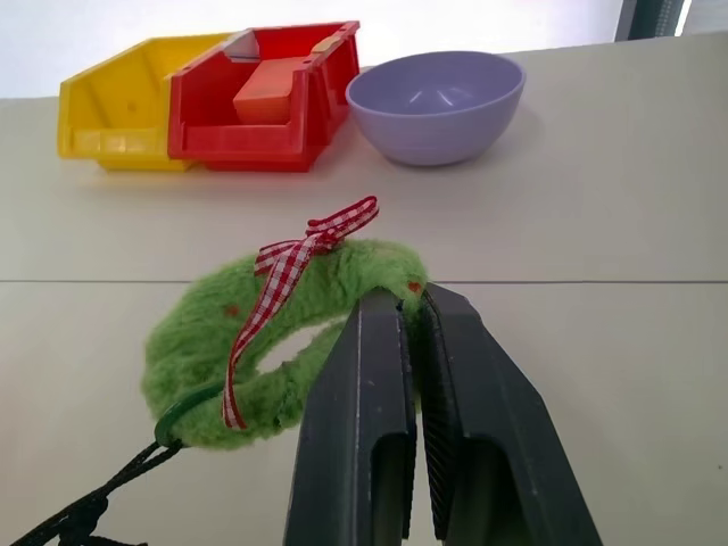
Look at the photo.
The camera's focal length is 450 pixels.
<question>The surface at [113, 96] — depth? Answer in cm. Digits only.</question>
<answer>46.9</answer>
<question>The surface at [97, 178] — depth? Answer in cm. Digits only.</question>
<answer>43.5</answer>
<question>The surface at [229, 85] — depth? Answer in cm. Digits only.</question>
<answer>44.1</answer>
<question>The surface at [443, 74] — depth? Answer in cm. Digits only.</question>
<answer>44.0</answer>
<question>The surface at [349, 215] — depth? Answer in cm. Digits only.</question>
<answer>10.9</answer>
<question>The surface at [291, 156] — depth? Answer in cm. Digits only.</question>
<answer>36.7</answer>
